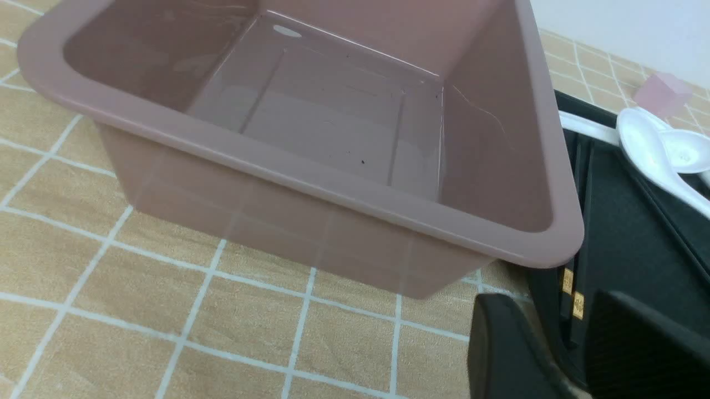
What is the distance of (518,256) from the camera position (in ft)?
0.594

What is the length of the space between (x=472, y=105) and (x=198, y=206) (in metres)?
0.210

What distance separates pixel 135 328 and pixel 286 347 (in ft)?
0.210

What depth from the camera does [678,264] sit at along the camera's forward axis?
1.142 feet

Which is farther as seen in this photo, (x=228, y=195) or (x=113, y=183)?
(x=113, y=183)

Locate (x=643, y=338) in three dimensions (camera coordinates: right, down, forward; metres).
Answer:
(0.054, 0.025, 0.096)

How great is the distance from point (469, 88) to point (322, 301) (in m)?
0.208

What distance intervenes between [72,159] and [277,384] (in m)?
0.156

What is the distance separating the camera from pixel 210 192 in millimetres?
210

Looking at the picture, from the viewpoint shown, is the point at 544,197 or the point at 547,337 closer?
the point at 544,197

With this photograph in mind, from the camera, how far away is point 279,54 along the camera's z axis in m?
0.379

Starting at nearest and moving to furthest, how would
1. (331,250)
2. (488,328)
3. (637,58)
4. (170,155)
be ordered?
(488,328), (170,155), (331,250), (637,58)

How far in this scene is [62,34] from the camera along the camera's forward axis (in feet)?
0.587

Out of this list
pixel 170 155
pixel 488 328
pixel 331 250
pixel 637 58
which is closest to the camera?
pixel 488 328

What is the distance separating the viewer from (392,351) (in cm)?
24.1

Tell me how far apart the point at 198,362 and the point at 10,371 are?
0.221 ft

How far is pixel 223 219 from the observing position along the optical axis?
23.2 centimetres

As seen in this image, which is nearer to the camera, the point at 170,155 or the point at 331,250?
the point at 170,155

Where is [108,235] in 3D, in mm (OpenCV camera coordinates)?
(-116, 14, 235)

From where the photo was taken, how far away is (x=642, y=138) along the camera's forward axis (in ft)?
1.363

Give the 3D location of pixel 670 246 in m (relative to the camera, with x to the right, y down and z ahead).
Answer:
(0.223, 0.029, 0.359)

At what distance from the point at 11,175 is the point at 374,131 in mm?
214

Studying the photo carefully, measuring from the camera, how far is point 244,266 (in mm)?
247
